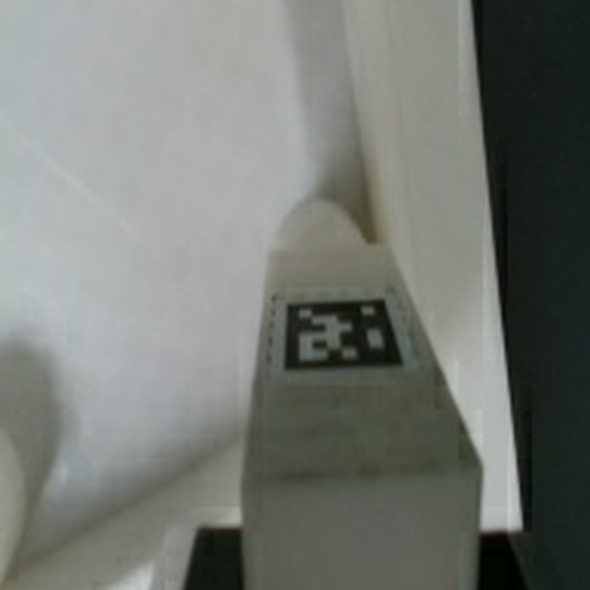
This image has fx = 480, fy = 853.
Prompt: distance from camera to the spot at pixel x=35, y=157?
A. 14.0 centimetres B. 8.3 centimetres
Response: A

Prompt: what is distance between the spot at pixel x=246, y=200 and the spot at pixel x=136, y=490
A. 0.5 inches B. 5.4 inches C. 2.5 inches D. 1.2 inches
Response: C

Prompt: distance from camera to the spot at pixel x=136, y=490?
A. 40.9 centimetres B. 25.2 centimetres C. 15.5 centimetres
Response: C

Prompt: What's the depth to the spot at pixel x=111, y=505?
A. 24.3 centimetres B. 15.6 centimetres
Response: B

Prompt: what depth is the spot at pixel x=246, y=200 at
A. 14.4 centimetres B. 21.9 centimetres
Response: A

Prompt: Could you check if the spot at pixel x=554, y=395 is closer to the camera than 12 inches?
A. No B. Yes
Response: B

